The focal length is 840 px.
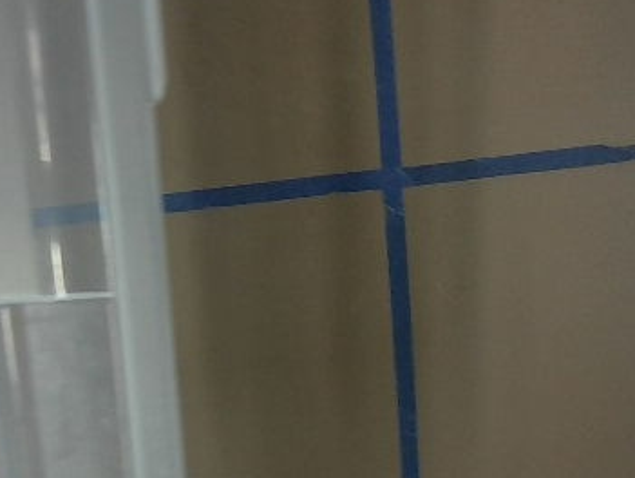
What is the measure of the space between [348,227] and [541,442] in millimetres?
162

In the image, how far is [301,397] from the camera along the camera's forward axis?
0.445m

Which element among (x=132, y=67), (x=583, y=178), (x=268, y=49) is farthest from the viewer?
(x=583, y=178)

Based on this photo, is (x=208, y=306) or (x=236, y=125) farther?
(x=208, y=306)

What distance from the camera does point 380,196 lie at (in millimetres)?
416

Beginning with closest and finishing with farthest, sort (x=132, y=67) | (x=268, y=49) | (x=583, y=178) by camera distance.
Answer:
(x=132, y=67) < (x=268, y=49) < (x=583, y=178)

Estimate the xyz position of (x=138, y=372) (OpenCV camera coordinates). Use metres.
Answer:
(-0.048, 0.035, 0.221)

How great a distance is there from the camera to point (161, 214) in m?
0.411

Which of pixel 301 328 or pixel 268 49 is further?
pixel 301 328

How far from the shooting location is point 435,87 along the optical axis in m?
0.403

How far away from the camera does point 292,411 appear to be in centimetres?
44.7

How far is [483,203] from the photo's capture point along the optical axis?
421 mm

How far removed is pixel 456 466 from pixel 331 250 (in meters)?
0.142

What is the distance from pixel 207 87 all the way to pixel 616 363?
0.836ft

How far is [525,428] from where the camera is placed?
459 mm

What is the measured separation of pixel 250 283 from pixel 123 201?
22.1 centimetres

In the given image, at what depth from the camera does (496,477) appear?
0.467 m

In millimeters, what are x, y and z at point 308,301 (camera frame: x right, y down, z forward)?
(-5, 32, 430)

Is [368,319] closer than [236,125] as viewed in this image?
No

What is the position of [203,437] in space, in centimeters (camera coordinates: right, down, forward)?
(-6.1, 10.6, 44.8)

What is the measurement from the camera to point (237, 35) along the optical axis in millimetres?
389

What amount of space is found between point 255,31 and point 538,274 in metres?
0.186

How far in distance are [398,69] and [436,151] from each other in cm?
4.4
